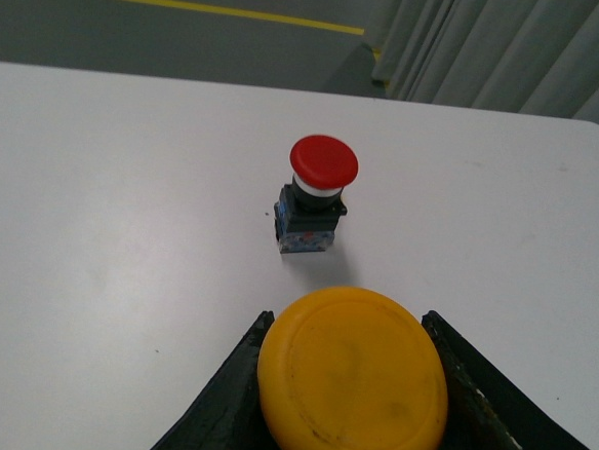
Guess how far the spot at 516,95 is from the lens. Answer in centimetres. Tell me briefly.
Approximately 92.8cm.
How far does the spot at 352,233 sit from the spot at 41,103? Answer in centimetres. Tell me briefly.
Best guess: 25.1cm.
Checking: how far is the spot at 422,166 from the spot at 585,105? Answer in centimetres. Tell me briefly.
59.2cm
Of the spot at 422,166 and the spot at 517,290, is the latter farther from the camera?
Nope.
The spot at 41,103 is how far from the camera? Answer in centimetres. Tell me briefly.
Maybe 30.7cm.
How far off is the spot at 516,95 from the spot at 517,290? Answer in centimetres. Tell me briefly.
About 80.0cm, straight-line.
